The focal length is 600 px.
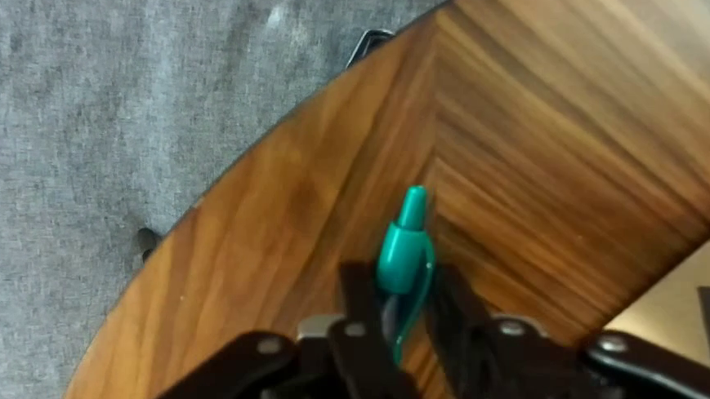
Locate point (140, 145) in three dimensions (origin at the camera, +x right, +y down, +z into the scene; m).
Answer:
(-0.222, -0.056, 0.605)

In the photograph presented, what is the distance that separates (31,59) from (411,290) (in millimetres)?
532

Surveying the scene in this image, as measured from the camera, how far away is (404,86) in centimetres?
15.4

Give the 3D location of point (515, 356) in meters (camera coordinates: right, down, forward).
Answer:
(0.031, 0.031, 0.119)

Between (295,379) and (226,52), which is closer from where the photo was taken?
(295,379)

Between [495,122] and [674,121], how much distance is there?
0.049 m

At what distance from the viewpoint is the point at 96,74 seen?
573mm

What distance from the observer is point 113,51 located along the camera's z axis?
22.33 inches

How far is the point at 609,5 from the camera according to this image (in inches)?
6.18

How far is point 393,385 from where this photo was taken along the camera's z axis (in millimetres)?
99

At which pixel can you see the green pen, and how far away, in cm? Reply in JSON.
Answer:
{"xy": [407, 256], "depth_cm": 16.3}

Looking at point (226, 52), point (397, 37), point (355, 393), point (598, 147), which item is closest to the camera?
point (355, 393)

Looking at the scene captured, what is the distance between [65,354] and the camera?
681mm

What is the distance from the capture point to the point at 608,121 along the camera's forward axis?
0.168m

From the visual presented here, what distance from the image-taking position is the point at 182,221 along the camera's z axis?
0.154 m

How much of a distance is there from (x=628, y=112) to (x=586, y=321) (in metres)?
0.065

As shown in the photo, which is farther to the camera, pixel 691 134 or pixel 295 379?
pixel 691 134

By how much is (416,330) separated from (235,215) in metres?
0.065
